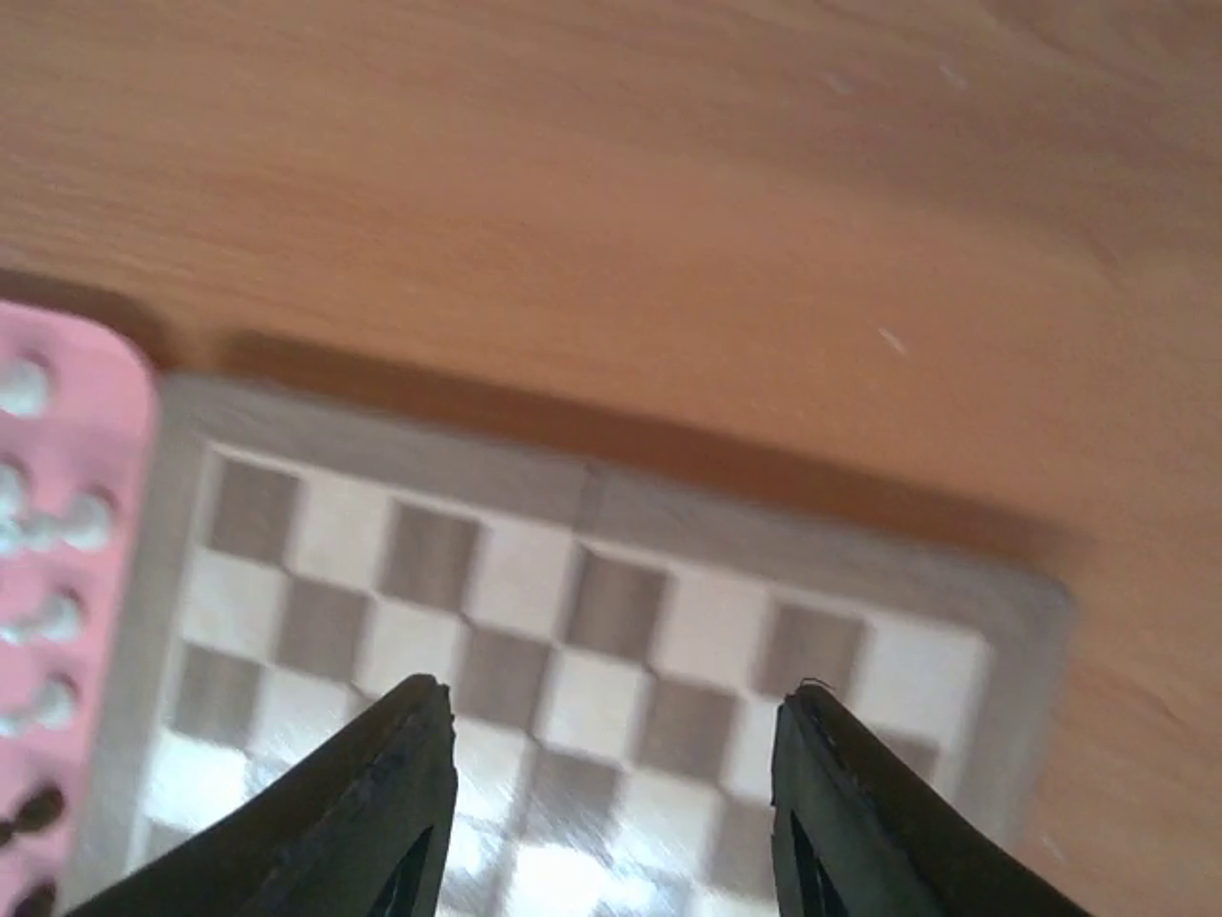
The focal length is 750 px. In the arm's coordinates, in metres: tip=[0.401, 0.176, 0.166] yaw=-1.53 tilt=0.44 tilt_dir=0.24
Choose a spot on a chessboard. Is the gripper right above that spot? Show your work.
Chessboard: at (617, 625)
Where the gripper would land: (662, 562)
Offset right in the picture ≈ -0.013 m
Offset up in the picture ≈ -0.019 m
Picture right, in the arm's axes = (cos(yaw), sin(yaw)) = (cos(-1.53), sin(-1.53)) = (0.041, -0.999)
Picture up, in the arm's axes = (-sin(yaw), cos(yaw)) = (0.999, 0.041)
Move = offset right × picture right + offset up × picture up = -0.013 × (0.041, -0.999) + (-0.019) × (0.999, 0.041) = (-0.020, 0.012) m
New position = tip + move = (0.401, 0.176) + (-0.020, 0.012) = (0.381, 0.188) m
Length of the move = √((-0.020)² + 0.012²) = 0.023 m
Lined up (within 0.02 m)? 0.023 ≥ 0.02, so no
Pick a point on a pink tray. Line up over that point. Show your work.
Pink tray: at (90, 440)
Where the gripper would land: (662, 562)
Offset right in the picture ≈ -0.203 m
Offset up in the picture ≈ 0.034 m
Picture right, in the arm's axes = (cos(yaw), sin(yaw)) = (cos(-1.53), sin(-1.53)) = (0.041, -0.999)
Picture up, in the arm's axes = (-sin(yaw), cos(yaw)) = (0.999, 0.041)
Move = offset right × picture right + offset up × picture up = -0.203 × (0.041, -0.999) + 0.034 × (0.999, 0.041) = (0.026, 0.204) m
New position = tip + move = (0.401, 0.176) + (0.026, 0.204) = (0.427, 0.380) m
Length of the move = √(0.026² + 0.204²) = 0.206 m
Lined up already (within 0.02 m)? 0.206 ≥ 0.02, so no
